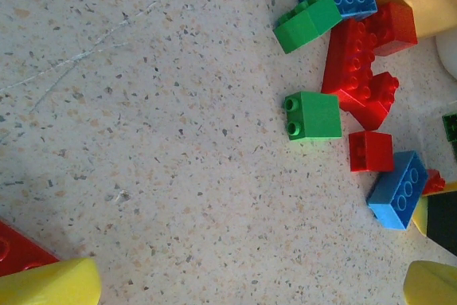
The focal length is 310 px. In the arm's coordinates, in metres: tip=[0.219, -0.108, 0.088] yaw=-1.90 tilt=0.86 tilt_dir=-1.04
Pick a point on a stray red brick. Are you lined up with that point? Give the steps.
Stray red brick: at (12, 250)
Going straight down, the gripper lands at: (157, 246)
Error right in the image: about -0.059 m
Error up in the image: about 0.004 m
Image right, in the arm's axes = (cos(yaw), sin(yaw)) = (cos(-1.90), sin(-1.90)) = (-0.323, -0.946)
Image up, in the arm's axes = (-sin(yaw), cos(yaw)) = (0.946, -0.323)
Move = error right * image right + error up * image up = -0.059 * (-0.323, -0.946) + 0.004 * (0.946, -0.323) = (0.023, 0.055) m
Target = tip + move = (0.219, -0.108) + (0.023, 0.055) = (0.242, -0.053) m
Length of the move = sqrt(0.023^2 + 0.055^2) = 0.060 m
Lined up (within 0.02 m)? 0.060 >= 0.02, so no
